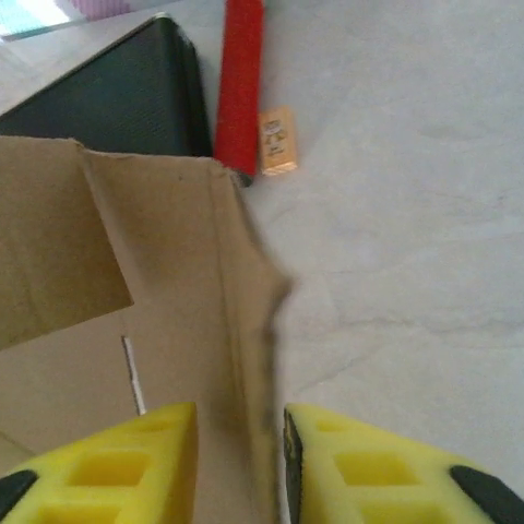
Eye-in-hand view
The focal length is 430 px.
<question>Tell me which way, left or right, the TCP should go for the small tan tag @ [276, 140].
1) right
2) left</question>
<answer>1) right</answer>
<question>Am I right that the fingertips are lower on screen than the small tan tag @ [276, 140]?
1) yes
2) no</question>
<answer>1) yes</answer>
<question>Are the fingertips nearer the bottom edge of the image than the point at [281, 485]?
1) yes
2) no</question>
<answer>2) no</answer>
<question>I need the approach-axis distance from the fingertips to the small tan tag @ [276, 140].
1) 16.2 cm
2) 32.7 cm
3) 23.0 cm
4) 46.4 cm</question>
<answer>2) 32.7 cm</answer>
